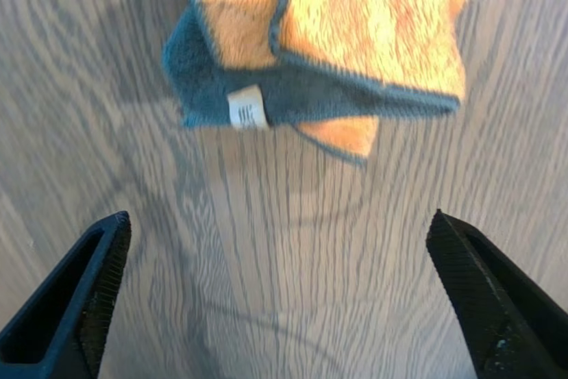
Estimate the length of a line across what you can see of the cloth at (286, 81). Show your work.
True size ≈ 13.1 cm
Edges: (170, 81), (464, 81)
Apparent size = 464 − 170 = 294 px
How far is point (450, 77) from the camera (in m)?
0.164
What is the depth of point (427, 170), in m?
0.281
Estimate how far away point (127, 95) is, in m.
0.234
